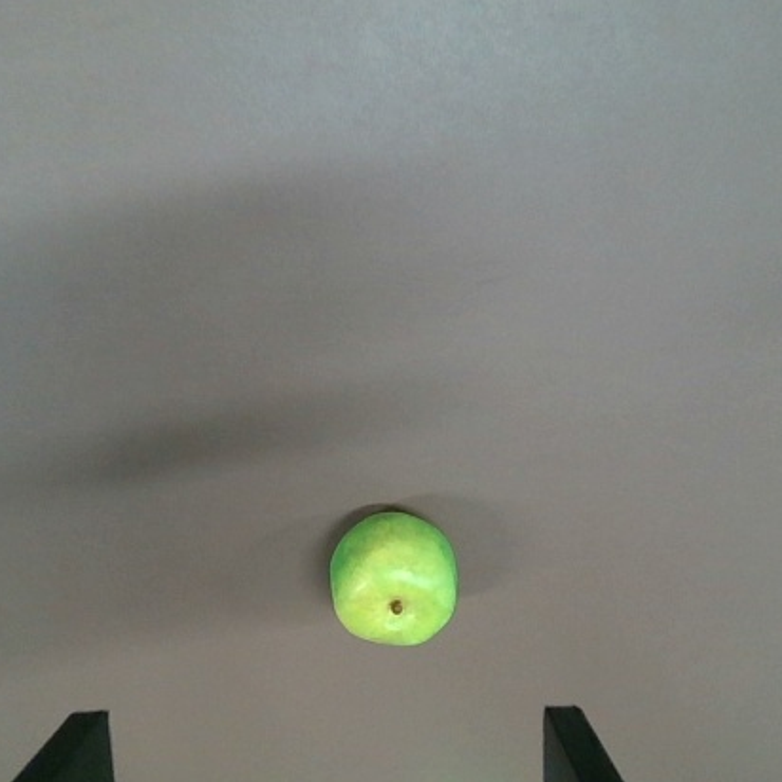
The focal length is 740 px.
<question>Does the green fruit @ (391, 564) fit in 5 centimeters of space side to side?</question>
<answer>No.</answer>
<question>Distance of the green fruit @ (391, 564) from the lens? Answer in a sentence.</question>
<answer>The camera is separated from the green fruit @ (391, 564) by 43.7 centimeters.</answer>
